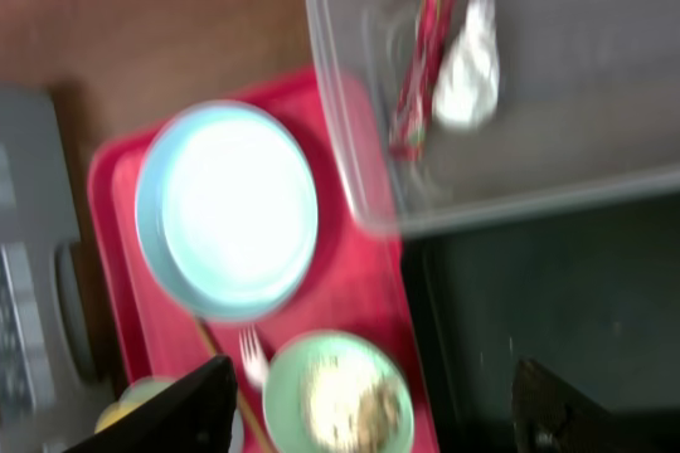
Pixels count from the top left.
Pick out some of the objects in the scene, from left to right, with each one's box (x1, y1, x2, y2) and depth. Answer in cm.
1. red tray: [88, 69, 437, 452]; 34.1 cm
2. wooden chopstick: [195, 318, 275, 453]; 37.3 cm
3. white fork: [239, 327, 269, 390]; 36.1 cm
4. green bowl: [263, 331, 414, 453]; 33.1 cm
5. red packet: [389, 0, 455, 160]; 30.4 cm
6. white plastic packet: [433, 0, 500, 131]; 27.8 cm

